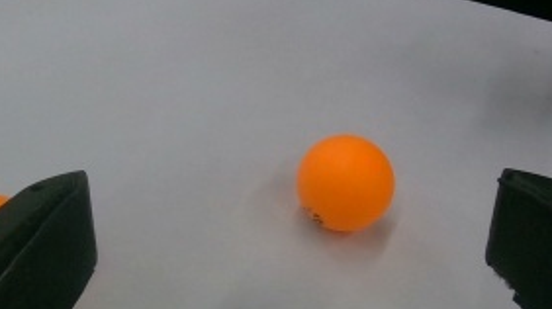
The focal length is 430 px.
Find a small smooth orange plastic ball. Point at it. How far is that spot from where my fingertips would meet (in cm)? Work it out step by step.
Where the fingertips would meet: at (283, 188), depth ≈ 11.4 cm
Small smooth orange plastic ball: at (345, 173), depth ≈ 16.2 cm
Forward = object depth - fingertip depth = 16.2 - 11.4 = 4.8 cm
Right of the fingertips ≈ 2.8 cm
Down from the fingertips ≈ -0.3 cm
Total distance = √(forward² + right² + down²) = √(4.8² + 2.8² + (-0.3)²) = 5.6 cm
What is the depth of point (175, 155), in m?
0.214
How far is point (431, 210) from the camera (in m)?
0.199
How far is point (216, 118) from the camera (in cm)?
24.1
